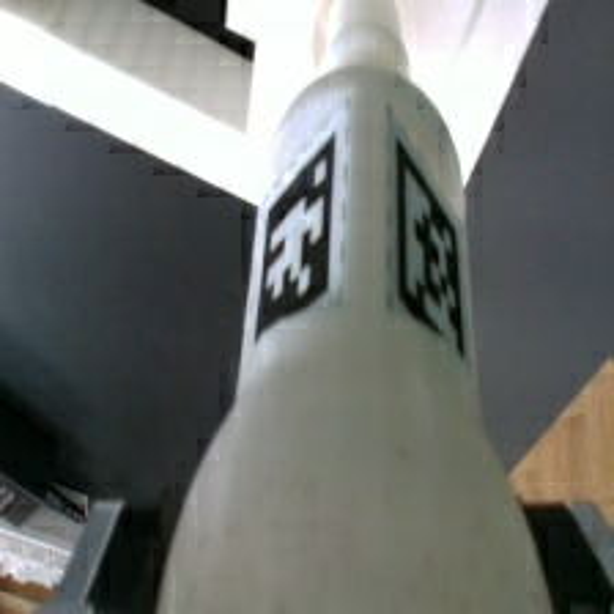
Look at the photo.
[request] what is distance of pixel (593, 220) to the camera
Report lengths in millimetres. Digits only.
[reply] 227
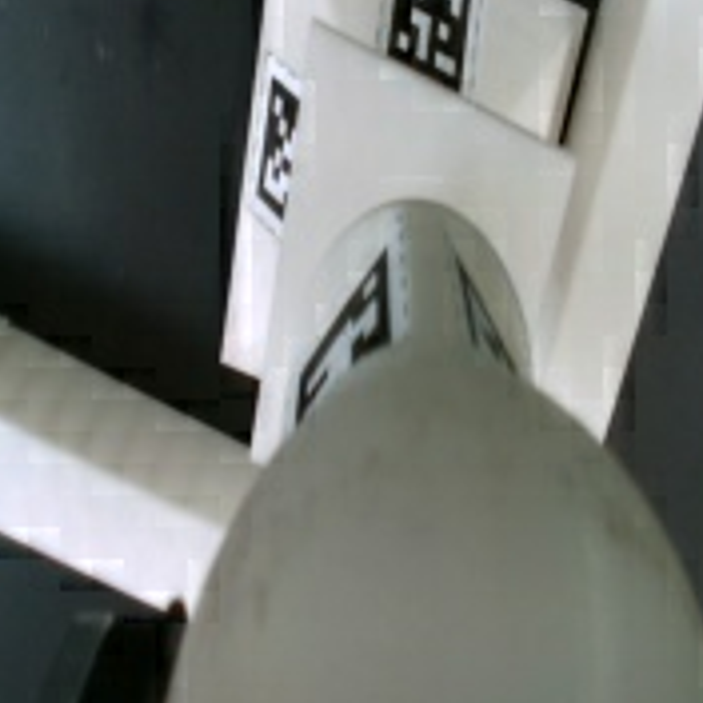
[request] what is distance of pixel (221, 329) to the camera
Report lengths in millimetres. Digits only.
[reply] 203
